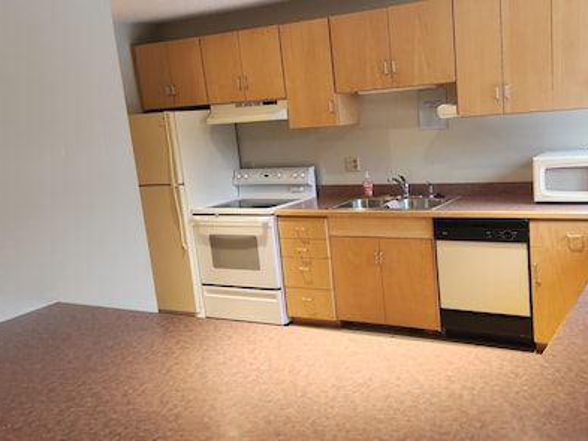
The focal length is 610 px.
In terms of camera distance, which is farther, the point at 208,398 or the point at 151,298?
the point at 151,298

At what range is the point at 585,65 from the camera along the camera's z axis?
3.09m

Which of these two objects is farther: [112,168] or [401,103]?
[401,103]

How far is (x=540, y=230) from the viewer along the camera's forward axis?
310cm

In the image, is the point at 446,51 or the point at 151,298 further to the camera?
the point at 446,51

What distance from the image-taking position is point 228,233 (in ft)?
13.8

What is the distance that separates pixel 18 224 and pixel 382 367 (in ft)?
3.89

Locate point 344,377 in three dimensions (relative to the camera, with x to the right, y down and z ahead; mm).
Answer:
(102, 312, 1205)

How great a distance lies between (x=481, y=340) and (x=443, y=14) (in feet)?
6.34

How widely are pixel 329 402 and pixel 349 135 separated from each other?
338 centimetres

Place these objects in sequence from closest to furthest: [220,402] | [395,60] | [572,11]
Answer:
[220,402] → [572,11] → [395,60]

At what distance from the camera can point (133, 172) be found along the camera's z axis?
217cm

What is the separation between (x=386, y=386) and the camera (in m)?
1.14

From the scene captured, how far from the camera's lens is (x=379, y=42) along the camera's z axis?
12.1ft

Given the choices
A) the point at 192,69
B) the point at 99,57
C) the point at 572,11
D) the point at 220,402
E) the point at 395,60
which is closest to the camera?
the point at 220,402

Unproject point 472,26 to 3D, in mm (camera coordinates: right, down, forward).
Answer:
(1003, -1097, 3357)

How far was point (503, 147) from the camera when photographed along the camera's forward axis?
374 centimetres

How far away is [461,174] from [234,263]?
1.66 metres

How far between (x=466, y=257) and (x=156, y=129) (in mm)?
2251

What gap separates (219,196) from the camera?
4.61 m

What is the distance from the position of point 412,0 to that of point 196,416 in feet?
10.8

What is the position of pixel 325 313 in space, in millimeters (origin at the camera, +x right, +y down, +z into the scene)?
(209, 607, 3988)

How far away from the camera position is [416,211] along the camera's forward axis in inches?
137
